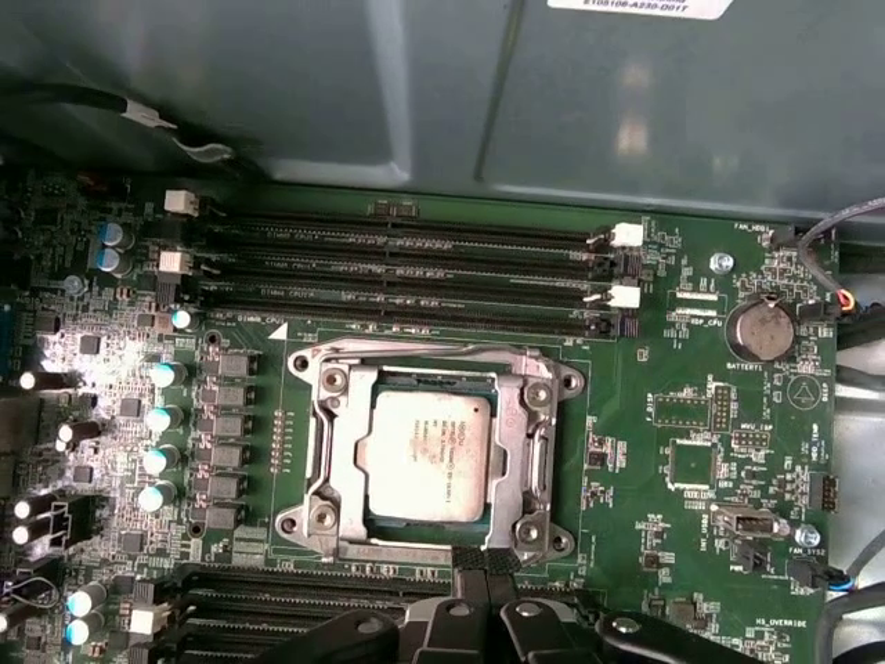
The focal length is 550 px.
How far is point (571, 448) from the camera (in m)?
0.192
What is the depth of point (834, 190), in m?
0.168
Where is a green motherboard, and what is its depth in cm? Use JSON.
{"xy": [314, 321], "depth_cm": 19.2}
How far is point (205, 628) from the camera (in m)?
0.182
